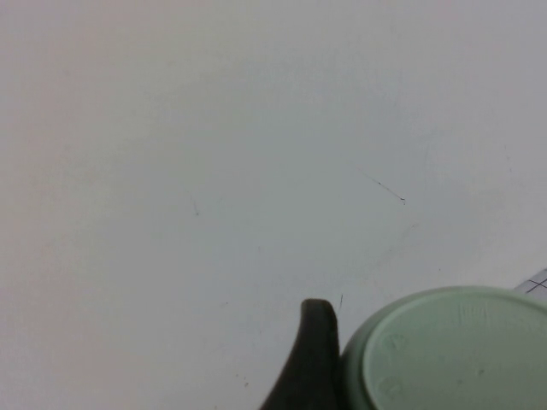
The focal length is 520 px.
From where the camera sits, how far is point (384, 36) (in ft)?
1.050

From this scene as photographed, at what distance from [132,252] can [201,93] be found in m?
0.093

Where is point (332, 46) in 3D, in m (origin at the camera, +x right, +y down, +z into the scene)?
(0.033, -0.095, 0.302)

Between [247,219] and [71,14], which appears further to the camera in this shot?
[247,219]

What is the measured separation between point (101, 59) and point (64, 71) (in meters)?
0.017

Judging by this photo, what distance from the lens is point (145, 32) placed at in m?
0.245

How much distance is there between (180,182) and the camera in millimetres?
281

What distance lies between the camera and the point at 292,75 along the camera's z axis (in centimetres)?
29.5

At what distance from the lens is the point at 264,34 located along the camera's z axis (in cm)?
27.8

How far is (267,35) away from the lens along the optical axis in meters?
0.278

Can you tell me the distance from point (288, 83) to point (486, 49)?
0.170 m

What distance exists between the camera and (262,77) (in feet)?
0.934

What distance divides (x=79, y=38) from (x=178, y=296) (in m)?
0.151

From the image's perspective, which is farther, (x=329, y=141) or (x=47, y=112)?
(x=329, y=141)

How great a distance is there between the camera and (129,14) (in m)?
0.240

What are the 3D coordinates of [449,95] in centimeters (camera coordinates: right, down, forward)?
(12.4, -8.2, 37.0)

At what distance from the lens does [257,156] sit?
30.0 cm

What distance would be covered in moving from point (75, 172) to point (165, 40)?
0.251ft

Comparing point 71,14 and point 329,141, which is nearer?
point 71,14

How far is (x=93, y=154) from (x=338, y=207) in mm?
162

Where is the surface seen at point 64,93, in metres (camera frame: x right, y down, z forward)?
(-0.095, -0.053, 0.237)
